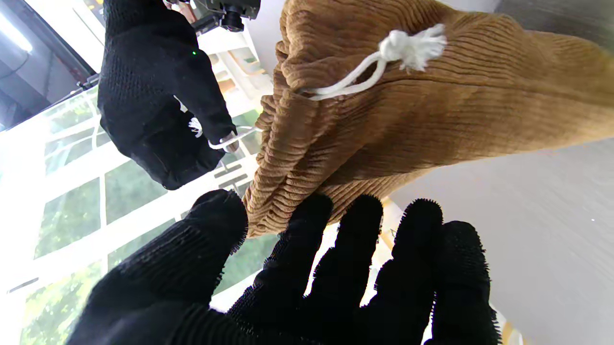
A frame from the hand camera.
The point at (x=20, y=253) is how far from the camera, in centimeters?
Its depth is about 59.6 cm.
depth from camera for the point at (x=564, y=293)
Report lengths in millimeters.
Estimated at 270 mm.
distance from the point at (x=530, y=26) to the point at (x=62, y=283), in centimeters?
approx 79.9 cm
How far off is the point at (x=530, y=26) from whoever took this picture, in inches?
Somewhere near 7.1 in.
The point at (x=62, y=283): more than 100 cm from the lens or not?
no
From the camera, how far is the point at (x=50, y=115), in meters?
Roughly 0.974 m from the viewpoint.
